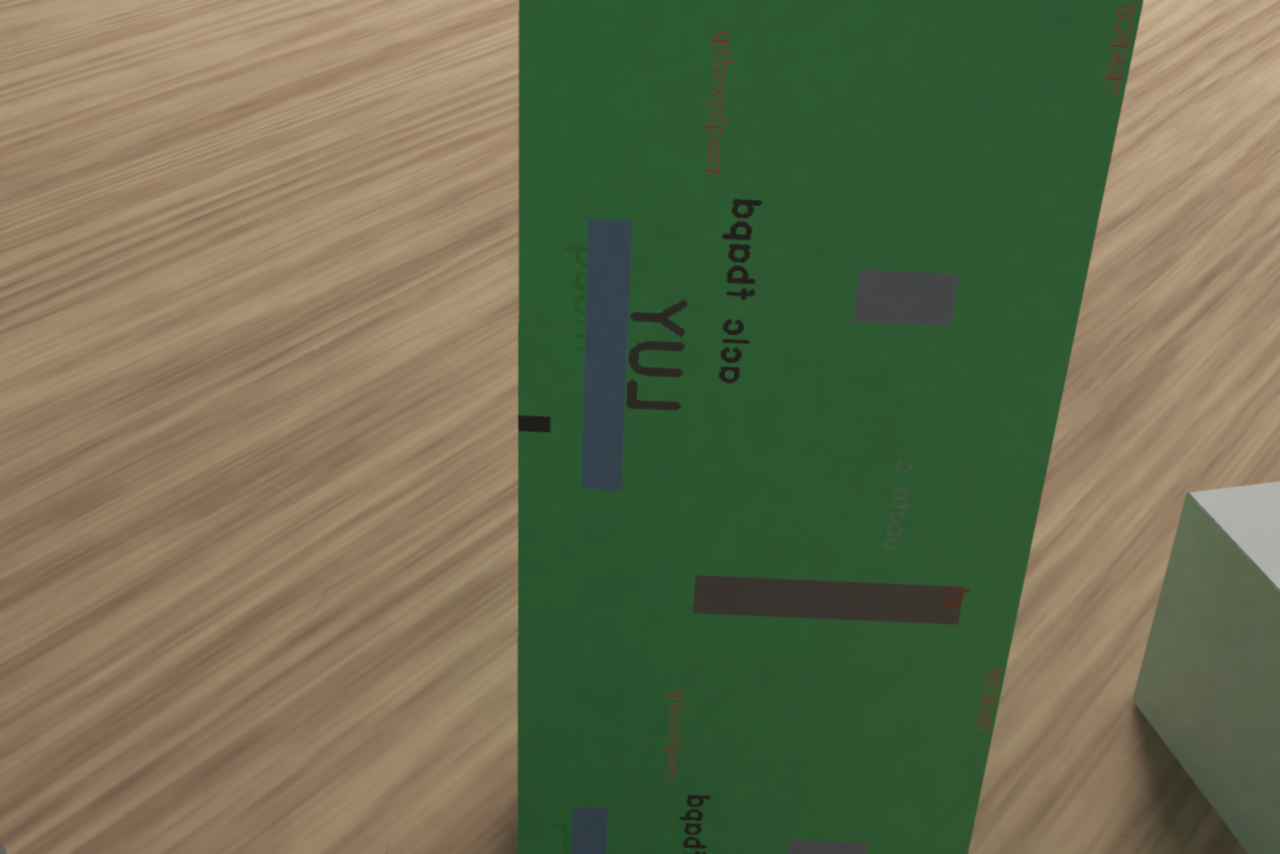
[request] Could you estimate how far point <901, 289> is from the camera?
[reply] 19.7 centimeters
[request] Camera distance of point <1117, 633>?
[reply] 38.0 centimeters
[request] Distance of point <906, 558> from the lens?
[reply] 21.8 centimeters
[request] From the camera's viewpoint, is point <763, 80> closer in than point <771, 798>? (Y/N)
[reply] Y
